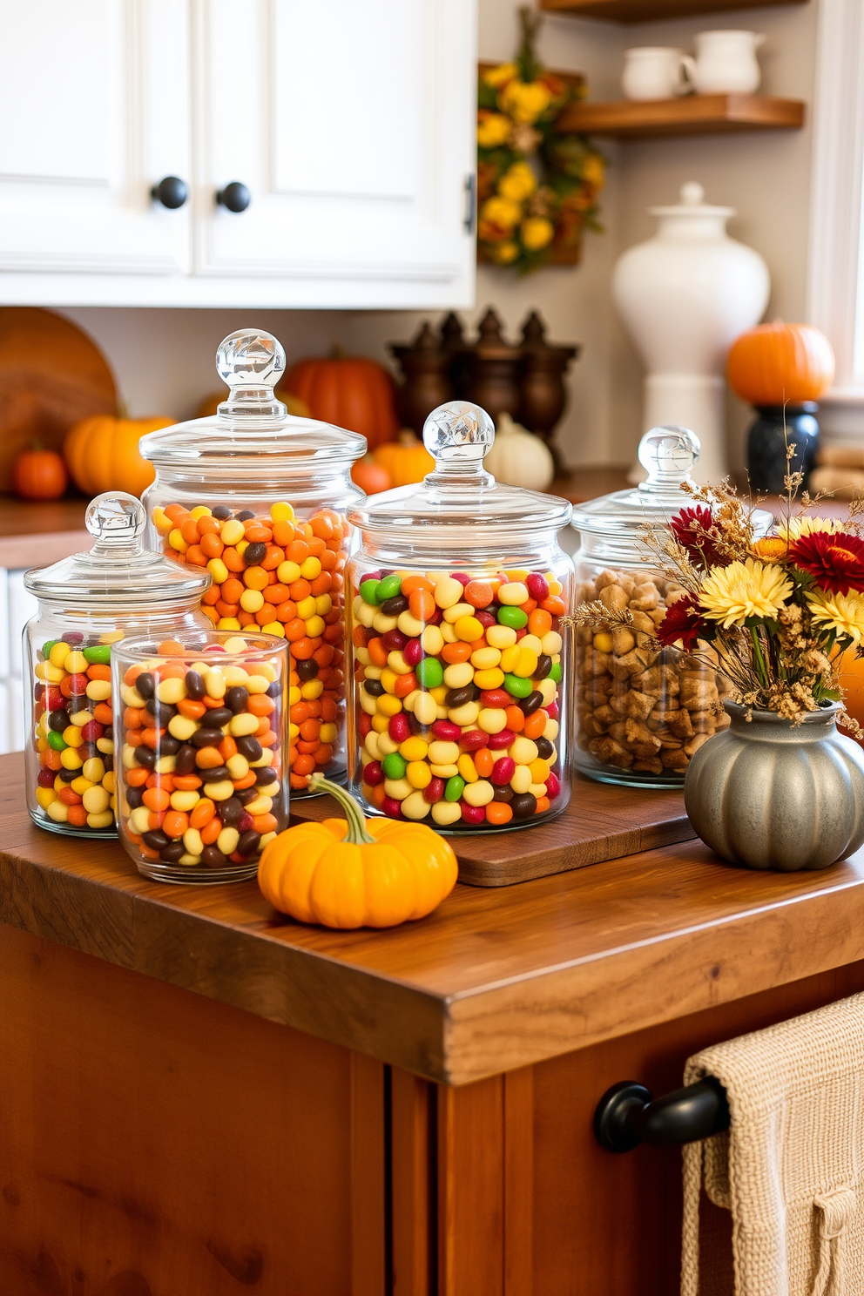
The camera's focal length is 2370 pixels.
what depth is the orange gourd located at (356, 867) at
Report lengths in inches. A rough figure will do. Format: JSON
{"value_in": 53}
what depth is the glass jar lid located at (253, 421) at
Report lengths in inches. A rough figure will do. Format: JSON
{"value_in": 63}
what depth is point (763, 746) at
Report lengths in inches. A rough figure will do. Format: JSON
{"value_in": 57}
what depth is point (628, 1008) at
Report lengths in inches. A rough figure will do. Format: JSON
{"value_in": 52}
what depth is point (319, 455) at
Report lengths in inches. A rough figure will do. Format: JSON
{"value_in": 62}
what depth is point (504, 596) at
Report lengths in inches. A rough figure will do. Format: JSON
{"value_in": 57}
